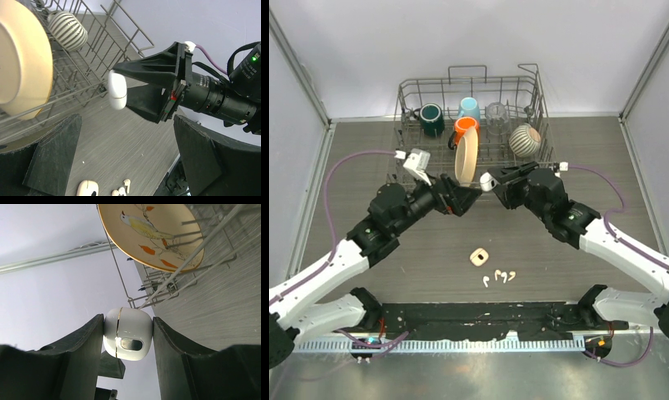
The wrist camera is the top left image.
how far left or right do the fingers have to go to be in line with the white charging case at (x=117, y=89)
1.2 cm left.
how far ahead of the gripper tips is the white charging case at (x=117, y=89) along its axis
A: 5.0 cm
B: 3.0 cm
A
